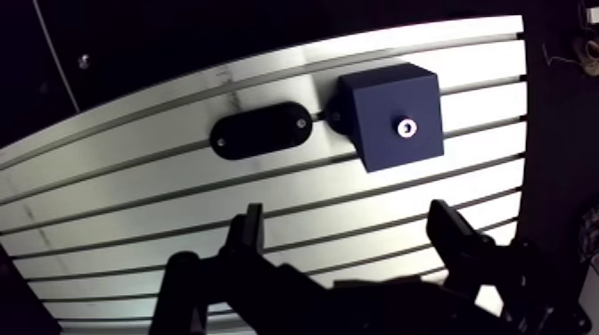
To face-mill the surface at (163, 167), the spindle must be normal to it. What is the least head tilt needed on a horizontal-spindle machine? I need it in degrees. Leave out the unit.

90

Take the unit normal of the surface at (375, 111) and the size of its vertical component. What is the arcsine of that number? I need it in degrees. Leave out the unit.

88

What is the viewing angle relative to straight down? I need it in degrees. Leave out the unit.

25

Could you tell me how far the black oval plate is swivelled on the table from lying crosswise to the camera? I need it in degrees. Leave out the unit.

11

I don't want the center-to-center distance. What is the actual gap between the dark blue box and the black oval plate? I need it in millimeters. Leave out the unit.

31

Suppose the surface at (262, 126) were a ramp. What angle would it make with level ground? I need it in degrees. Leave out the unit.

6

